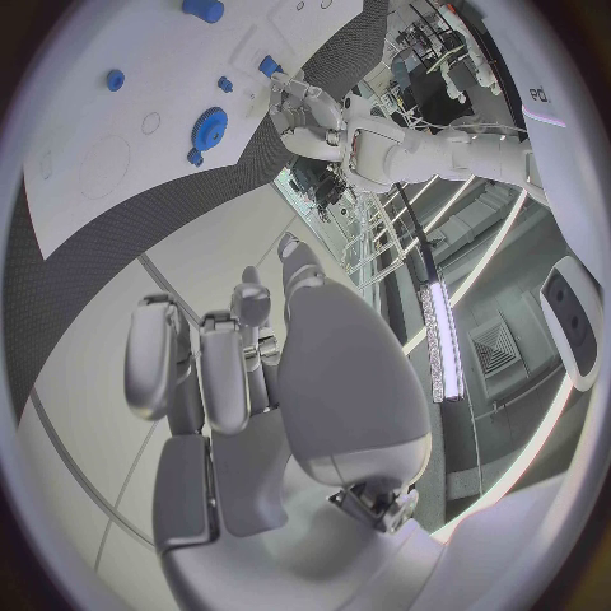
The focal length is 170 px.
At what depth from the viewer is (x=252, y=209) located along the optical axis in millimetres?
1146

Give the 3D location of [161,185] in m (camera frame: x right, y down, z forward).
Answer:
(-0.231, -0.160, 0.205)

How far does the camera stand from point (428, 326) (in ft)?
1.75

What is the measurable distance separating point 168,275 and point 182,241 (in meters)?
0.18

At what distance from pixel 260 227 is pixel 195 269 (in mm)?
556

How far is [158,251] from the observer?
0.66m

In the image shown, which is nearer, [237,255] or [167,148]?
[167,148]

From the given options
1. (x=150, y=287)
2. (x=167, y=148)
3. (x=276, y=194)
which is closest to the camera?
(x=167, y=148)

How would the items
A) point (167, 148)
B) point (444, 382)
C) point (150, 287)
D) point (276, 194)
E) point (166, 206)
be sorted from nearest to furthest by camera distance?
point (167, 148) → point (166, 206) → point (444, 382) → point (150, 287) → point (276, 194)

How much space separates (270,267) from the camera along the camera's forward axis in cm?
124.4

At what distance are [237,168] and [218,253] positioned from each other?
63.8 cm

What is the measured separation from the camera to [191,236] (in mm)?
812

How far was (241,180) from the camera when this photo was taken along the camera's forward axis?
18.32 inches

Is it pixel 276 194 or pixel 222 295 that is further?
pixel 276 194

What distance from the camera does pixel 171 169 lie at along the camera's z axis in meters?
0.19

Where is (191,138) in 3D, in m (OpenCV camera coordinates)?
(-0.158, -0.196, 0.177)

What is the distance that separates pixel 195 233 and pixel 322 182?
4.978ft

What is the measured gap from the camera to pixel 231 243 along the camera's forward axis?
1.01 m

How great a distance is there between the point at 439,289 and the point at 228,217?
117.7cm

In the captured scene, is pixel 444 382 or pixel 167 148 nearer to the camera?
pixel 167 148

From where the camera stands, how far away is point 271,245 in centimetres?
127.7

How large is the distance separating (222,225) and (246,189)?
0.51 m

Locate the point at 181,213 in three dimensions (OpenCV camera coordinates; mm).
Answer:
(-270, -168, 319)
